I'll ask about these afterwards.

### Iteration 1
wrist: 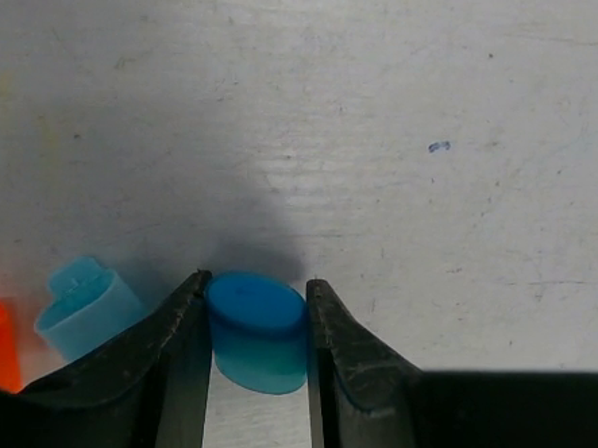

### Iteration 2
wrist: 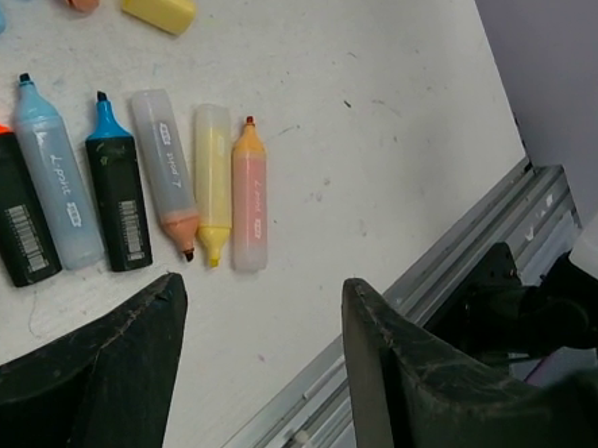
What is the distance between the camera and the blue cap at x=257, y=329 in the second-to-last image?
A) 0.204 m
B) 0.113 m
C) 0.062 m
B)
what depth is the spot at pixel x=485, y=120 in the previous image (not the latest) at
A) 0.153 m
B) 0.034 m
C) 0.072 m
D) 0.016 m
A)
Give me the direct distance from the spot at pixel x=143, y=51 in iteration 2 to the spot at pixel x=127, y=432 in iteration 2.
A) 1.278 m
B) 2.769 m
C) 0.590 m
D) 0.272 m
D)
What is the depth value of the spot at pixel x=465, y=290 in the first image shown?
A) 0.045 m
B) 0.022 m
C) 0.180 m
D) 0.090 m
C)
